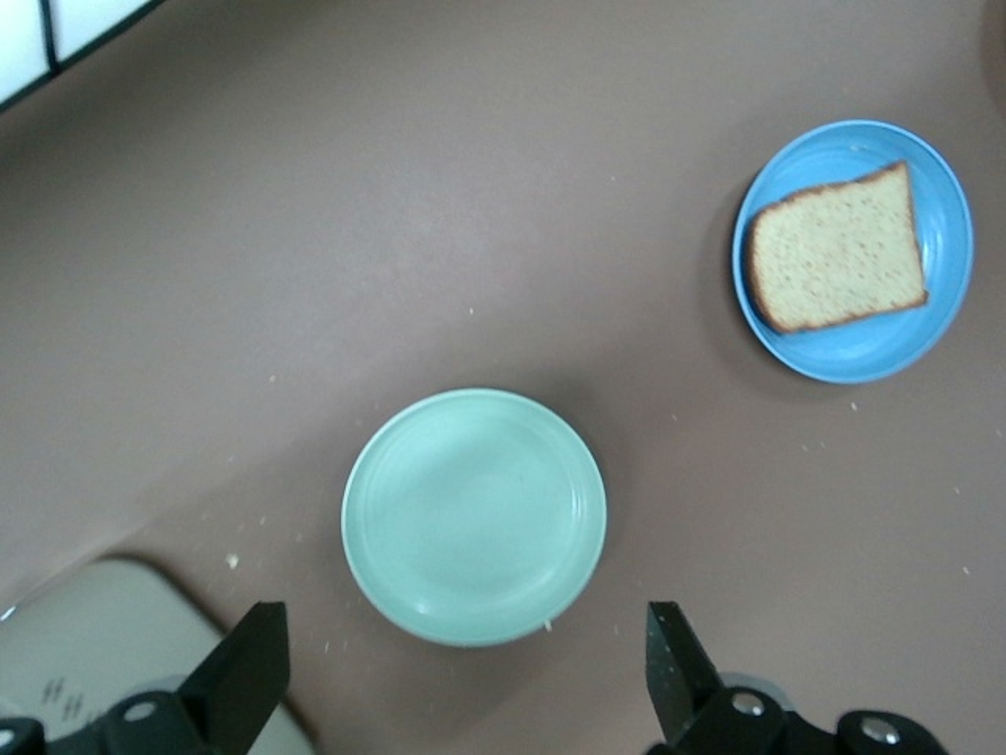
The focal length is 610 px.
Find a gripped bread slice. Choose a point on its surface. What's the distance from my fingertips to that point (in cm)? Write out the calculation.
Where the fingertips would meet: pixel (469, 614), depth ≈ 16.4 cm
Gripped bread slice: pixel (833, 258), depth ≈ 46.8 cm
Forward = object depth - fingertip depth = 46.8 - 16.4 = 30.4 cm
Right of the fingertips ≈ 26.2 cm
Down from the fingertips ≈ -15.9 cm
Straight-line distance = √(forward² + right² + down²) = √(30.4² + 26.2² + (-15.9)²) = 43.2 cm
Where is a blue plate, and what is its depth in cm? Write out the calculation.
Pixel: (874, 346)
Edges: (852, 121), (852, 383)
Apparent span = 383 - 121 = 262 px
Real span ≈ 20.1 cm
Distance = focal length · real span / apparent span = 610 · 20.1 / 262 = 46.8 cm
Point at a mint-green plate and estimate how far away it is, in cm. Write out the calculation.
Pixel: (477, 515)
Edges: (343, 517), (605, 517)
Apparent span = 605 - 343 = 262 px
Real span ≈ 19.9 cm
Distance = focal length · real span / apparent span = 610 · 19.9 / 262 = 46.3 cm
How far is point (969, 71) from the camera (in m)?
0.485
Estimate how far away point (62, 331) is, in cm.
43.2
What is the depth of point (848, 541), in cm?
52.1
